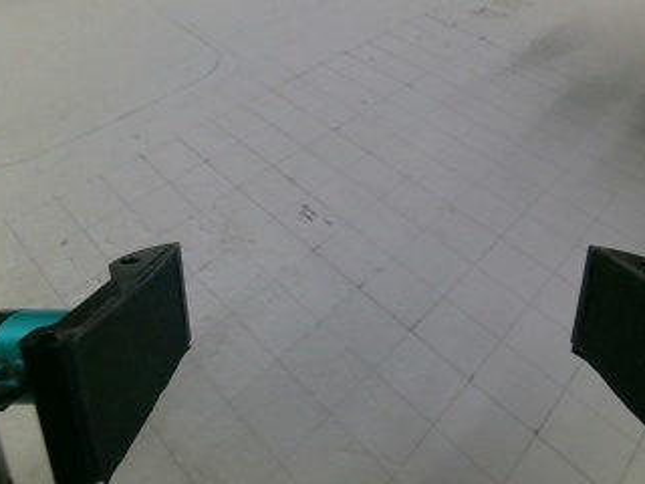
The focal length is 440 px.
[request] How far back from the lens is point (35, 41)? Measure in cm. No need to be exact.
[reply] It's about 27 centimeters away.
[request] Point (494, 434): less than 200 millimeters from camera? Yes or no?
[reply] Yes.
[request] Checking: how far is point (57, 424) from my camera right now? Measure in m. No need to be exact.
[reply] Around 0.06 meters.
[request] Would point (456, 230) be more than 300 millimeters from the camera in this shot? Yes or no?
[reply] No.
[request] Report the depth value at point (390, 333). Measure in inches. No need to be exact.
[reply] It's about 6 inches away.
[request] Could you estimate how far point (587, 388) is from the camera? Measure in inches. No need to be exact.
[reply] The depth is 5 inches.
